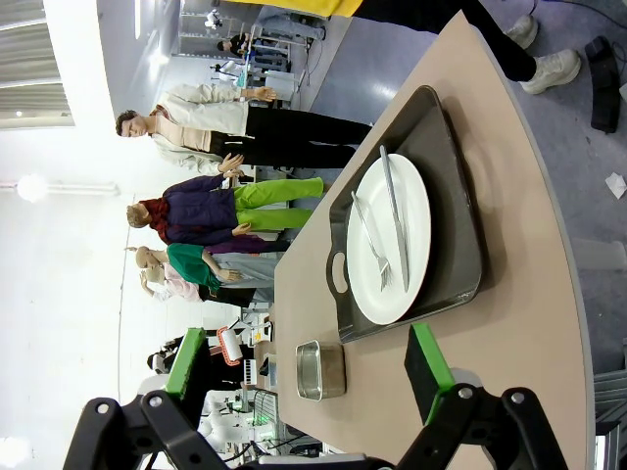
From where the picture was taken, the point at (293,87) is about 434.2 centimetres away.
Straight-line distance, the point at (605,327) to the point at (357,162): 90.8 centimetres.
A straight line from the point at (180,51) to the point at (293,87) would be 261.1 centimetres long.
